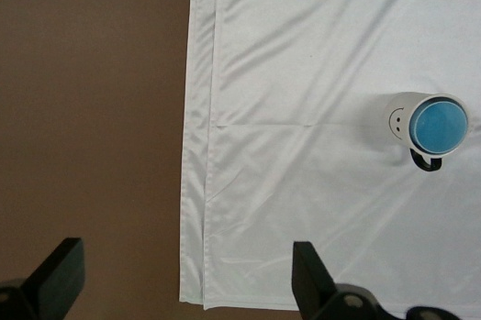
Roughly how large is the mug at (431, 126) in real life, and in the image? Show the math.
True size ≈ 11.4 cm
Edges: (399, 93), (454, 149)
Size in the image = √((454 - 399)² + (149 - 93)²) = 78 px
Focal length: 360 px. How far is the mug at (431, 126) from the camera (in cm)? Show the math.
Distance = focal length · true size / size in the image = 360 · 11.4 / 78 = 52.6 cm
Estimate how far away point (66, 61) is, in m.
0.585
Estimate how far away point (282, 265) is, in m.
0.642
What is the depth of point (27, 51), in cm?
58.3
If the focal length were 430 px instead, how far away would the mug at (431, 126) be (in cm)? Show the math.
Distance = focal length · true size / size in the image = 430 · 11.4 / 78 = 62.8 cm
